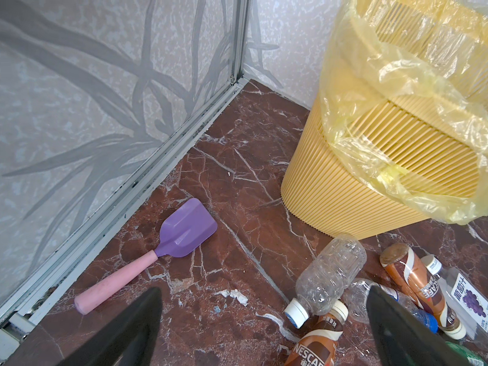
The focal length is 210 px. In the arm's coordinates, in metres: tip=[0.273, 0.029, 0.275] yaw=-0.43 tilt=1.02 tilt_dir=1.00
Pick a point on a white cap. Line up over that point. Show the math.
White cap: pixel (296, 313)
Spot straight below the gripper: (222, 311)
Gap right in the image ~ 0.104 m
Gap up in the image ~ -0.003 m
Image right, in the arm's axes = (cos(yaw), sin(yaw)) = (cos(-0.43), sin(-0.43)) = (0.909, -0.417)
Image up, in the arm's axes = (-sin(yaw), cos(yaw)) = (0.417, 0.909)
Move = gap right * image right + gap up * image up = 0.104 * (0.909, -0.417) + (-0.003) * (0.417, 0.909) = (0.093, -0.046) m
Goal = tip + move = (0.273, 0.029) + (0.093, -0.046) = (0.366, -0.017) m
Distance to move = sqrt(0.093**2 + (-0.046)**2) = 0.104 m
Lined up before the move (within 0.02 m)? 0.104 >= 0.02, so no
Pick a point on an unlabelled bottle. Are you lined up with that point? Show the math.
Unlabelled bottle: pixel (328, 275)
Spot straight below the gripper: (222, 311)
Gap right in the image ~ 0.155 m
Gap up in the image ~ 0.044 m
Image right, in the arm's axes = (cos(yaw), sin(yaw)) = (cos(-0.43), sin(-0.43)) = (0.909, -0.417)
Image up, in the arm's axes = (-sin(yaw), cos(yaw)) = (0.417, 0.909)
Move = gap right * image right + gap up * image up = 0.155 * (0.909, -0.417) + 0.044 * (0.417, 0.909) = (0.159, -0.025) m
Goal = tip + move = (0.273, 0.029) + (0.159, -0.025) = (0.432, 0.004) m
Distance to move = sqrt(0.159**2 + (-0.025)**2) = 0.161 m
Lined up (within 0.02 m)? 0.161 >= 0.02, so no
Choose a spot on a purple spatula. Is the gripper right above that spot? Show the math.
Purple spatula: pixel (190, 225)
Spot straight below the gripper: (222, 311)
Gap right in the image ~ -0.066 m
Gap up in the image ~ 0.115 m
Image right, in the arm's axes = (cos(yaw), sin(yaw)) = (cos(-0.43), sin(-0.43)) = (0.909, -0.417)
Image up, in the arm's axes = (-sin(yaw), cos(yaw)) = (0.417, 0.909)
Move = gap right * image right + gap up * image up = -0.066 * (0.909, -0.417) + 0.115 * (0.417, 0.909) = (-0.012, 0.132) m
Goal = tip + move = (0.273, 0.029) + (-0.012, 0.132) = (0.261, 0.161) m
Distance to move = sqrt((-0.012)**2 + 0.132**2) = 0.133 m
Lined up (within 0.02 m)? 0.133 >= 0.02, so no
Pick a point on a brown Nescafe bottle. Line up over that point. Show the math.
Brown Nescafe bottle: pixel (402, 263)
Spot straight below the gripper: (222, 311)
Gap right in the image ~ 0.296 m
Gap up in the image ~ 0.064 m
Image right, in the arm's axes = (cos(yaw), sin(yaw)) = (cos(-0.43), sin(-0.43)) = (0.909, -0.417)
Image up, in the arm's axes = (-sin(yaw), cos(yaw)) = (0.417, 0.909)
Move = gap right * image right + gap up * image up = 0.296 * (0.909, -0.417) + 0.064 * (0.417, 0.909) = (0.296, -0.065) m
Goal = tip + move = (0.273, 0.029) + (0.296, -0.065) = (0.569, -0.036) m
Distance to move = sqrt(0.296**2 + (-0.065)**2) = 0.303 m
Lined up before the move (within 0.02 m)? 0.303 >= 0.02, so no
